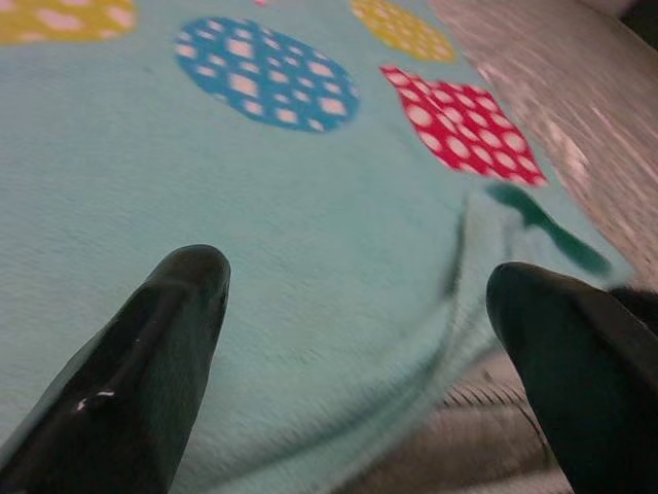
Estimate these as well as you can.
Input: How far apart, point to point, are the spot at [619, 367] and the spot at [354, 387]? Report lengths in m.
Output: 0.103 metres
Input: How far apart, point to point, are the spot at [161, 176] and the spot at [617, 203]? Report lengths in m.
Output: 0.443 metres
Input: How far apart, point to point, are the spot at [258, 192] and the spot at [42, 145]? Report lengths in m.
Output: 0.093 metres
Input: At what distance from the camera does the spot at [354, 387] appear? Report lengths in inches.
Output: 6.0 inches
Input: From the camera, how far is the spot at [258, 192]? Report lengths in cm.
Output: 20.9 centimetres
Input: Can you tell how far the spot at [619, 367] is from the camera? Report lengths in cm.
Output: 6.2 centimetres
